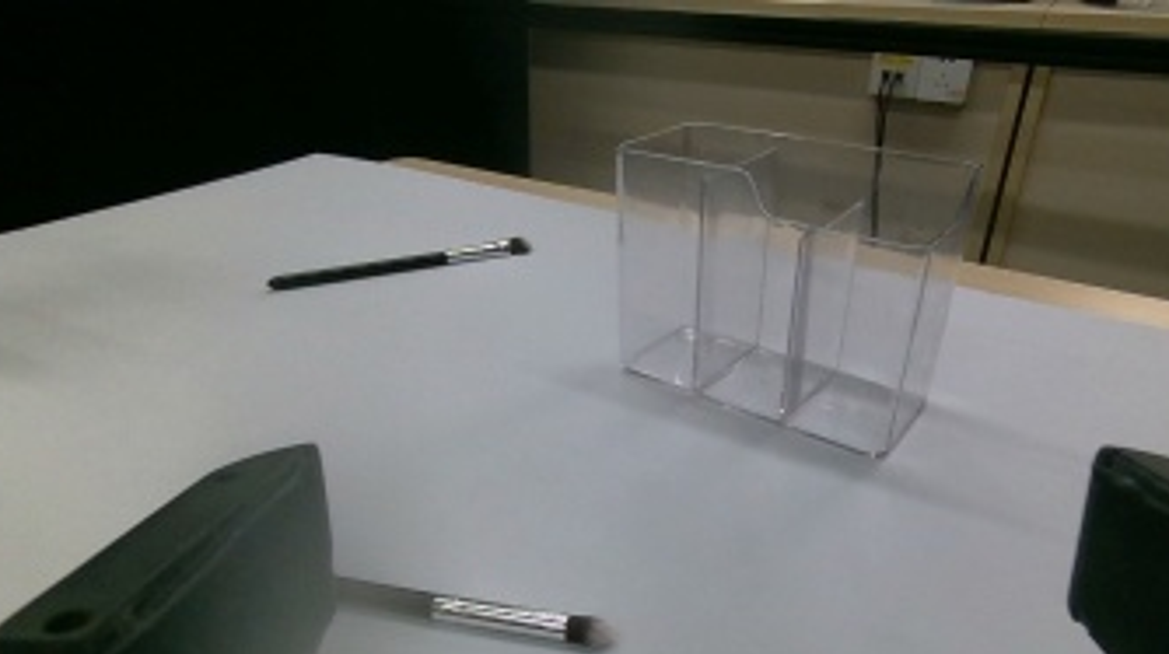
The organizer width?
~12.8 centimetres

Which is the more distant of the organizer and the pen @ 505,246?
the pen

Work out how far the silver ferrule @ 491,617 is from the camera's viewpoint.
~22.3 centimetres

